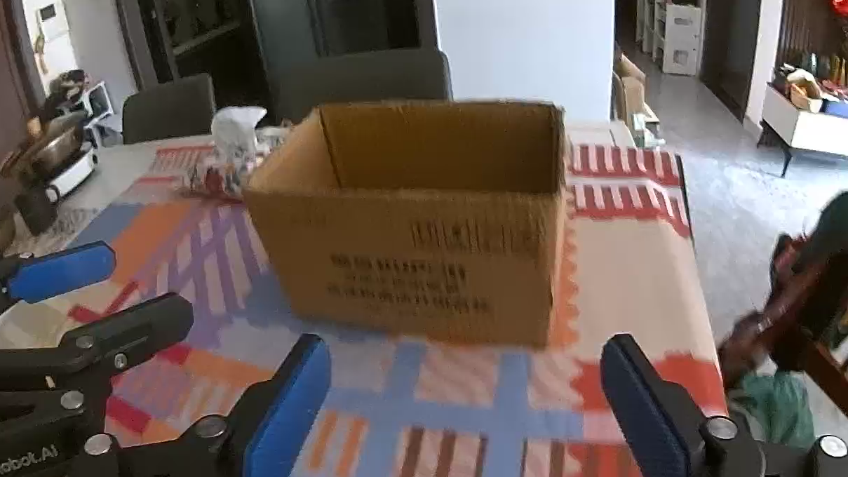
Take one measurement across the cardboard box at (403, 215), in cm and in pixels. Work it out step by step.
Actual size ≈ 20.3 cm
Edge pixels: (396, 331), (410, 103)
Apparent size = √((410 - 396)² + (331 - 103)²) = 228 px
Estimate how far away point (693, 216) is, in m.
1.656
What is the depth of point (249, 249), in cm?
47.9
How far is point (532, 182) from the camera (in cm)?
40.7
